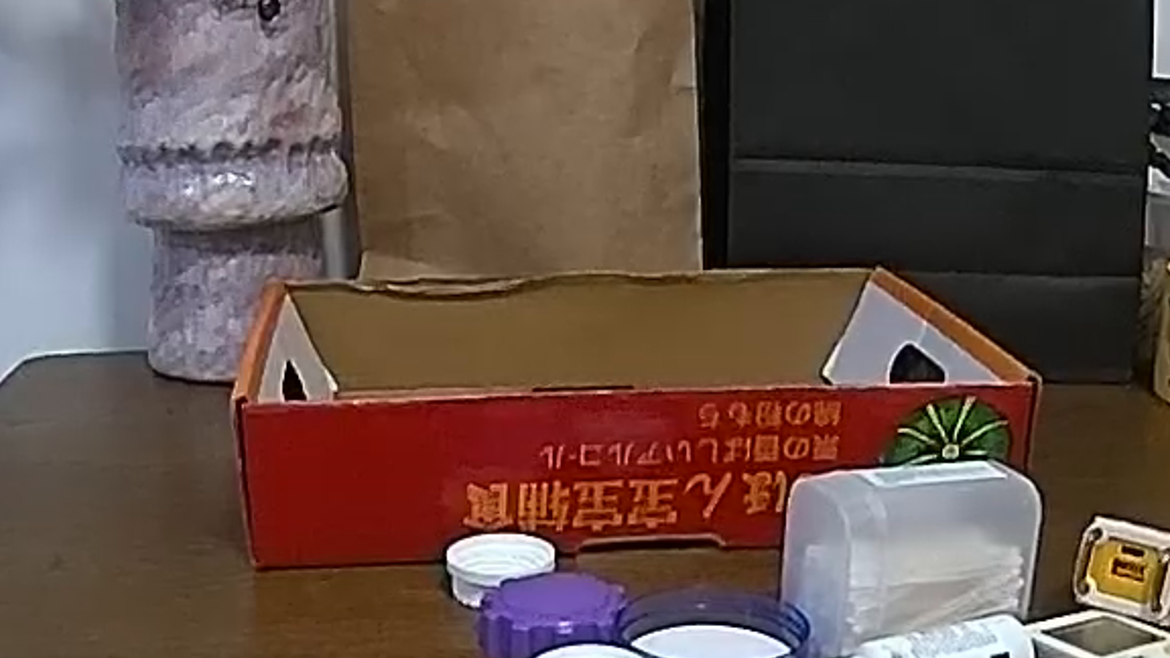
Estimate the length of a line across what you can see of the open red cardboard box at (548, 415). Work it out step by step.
Real size ~ 33.2 cm
Edges: (232, 429), (1040, 395)
Size in pixels = sqrt((1040 - 232)**2 + (429 - 395)**2) = 809 px
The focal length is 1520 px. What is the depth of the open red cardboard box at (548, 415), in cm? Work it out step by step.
Distance from the camera = focal length * real size / size in pixels = 1520 * 33.2 / 809 = 62.4 cm
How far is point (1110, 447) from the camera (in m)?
0.75
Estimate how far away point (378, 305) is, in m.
0.80
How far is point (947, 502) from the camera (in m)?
0.51
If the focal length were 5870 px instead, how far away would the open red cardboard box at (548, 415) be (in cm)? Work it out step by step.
Distance from the camera = focal length * real size / size in pixels = 5870 * 33.2 / 809 = 240.9 cm
